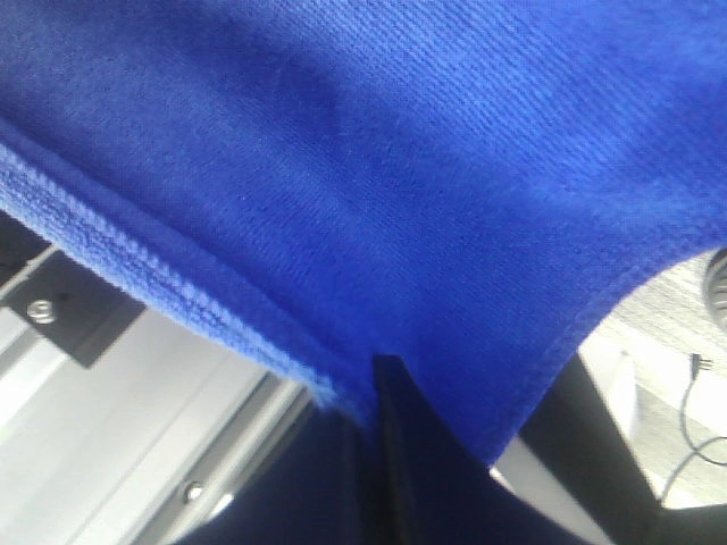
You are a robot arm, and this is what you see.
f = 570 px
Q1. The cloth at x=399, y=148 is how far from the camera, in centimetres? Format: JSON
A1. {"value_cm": 12.9}

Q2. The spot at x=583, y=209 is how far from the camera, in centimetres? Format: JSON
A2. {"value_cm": 12.6}

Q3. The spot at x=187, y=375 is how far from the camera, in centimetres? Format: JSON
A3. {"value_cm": 31.0}

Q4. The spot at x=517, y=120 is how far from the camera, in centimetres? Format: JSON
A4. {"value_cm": 12.0}

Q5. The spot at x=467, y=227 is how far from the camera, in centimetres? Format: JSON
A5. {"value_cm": 13.1}

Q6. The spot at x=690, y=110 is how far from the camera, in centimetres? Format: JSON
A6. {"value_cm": 11.4}

